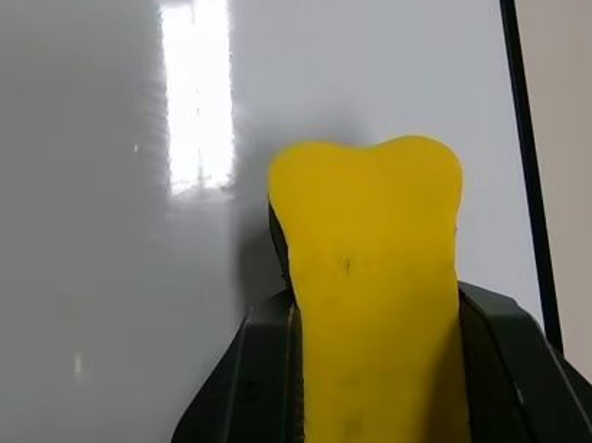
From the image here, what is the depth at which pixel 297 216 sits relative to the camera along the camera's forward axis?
92mm

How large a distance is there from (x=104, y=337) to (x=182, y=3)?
0.244ft

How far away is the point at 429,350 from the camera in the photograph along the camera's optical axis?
0.085m

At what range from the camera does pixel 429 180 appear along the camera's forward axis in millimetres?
94

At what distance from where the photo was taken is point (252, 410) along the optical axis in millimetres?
67

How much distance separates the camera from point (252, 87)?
131mm

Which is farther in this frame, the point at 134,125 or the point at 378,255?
the point at 134,125

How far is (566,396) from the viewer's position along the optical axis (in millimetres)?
66

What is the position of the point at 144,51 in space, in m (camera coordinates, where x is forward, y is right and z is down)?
(0.126, -0.032, -0.037)

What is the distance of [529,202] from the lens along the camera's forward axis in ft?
0.444

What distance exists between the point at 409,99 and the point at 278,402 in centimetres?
9.3

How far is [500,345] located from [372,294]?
0.021 metres

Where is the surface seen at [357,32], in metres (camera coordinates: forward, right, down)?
(0.139, 0.015, -0.046)

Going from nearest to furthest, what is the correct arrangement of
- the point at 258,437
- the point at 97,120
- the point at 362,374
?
the point at 258,437 < the point at 362,374 < the point at 97,120

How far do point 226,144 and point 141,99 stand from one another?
0.065 ft

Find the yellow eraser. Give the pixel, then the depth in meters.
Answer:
[368, 358], 0.084 meters

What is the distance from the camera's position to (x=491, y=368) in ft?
0.246

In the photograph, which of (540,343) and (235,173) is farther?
(235,173)
